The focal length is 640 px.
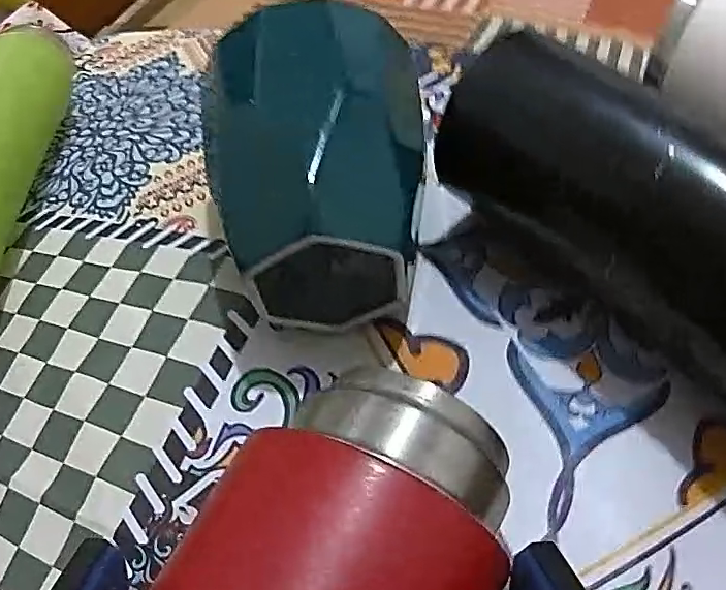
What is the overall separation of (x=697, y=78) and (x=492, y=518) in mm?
144

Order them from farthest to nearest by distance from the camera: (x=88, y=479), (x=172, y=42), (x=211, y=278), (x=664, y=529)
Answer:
(x=172, y=42) → (x=211, y=278) → (x=88, y=479) → (x=664, y=529)

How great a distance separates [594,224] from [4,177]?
0.21 metres

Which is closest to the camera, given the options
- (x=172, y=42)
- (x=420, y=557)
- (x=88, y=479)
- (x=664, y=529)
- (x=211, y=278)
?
(x=420, y=557)

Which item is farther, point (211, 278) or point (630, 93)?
point (211, 278)

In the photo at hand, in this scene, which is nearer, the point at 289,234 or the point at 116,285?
the point at 289,234

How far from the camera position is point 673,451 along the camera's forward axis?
0.16 m

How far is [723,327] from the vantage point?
0.14 meters

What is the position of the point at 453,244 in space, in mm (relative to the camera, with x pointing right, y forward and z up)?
(30, 211, 17)

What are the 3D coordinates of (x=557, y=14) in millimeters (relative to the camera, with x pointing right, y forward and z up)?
(223, 662, 326)

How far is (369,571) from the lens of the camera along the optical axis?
89 mm

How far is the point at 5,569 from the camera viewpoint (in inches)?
5.97

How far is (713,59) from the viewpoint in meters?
0.16

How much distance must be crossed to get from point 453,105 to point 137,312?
122mm

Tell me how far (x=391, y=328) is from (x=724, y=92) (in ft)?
0.41

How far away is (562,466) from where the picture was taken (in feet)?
0.52

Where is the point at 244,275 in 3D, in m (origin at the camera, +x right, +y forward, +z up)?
(-0.030, 0.162, 0.005)

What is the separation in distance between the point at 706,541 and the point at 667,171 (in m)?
0.09

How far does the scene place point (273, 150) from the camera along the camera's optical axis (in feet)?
0.53

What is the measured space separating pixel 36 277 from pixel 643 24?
2.268 ft

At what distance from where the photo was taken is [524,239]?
0.18 m

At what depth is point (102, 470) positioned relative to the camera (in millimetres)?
170

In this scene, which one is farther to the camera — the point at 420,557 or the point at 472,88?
the point at 472,88
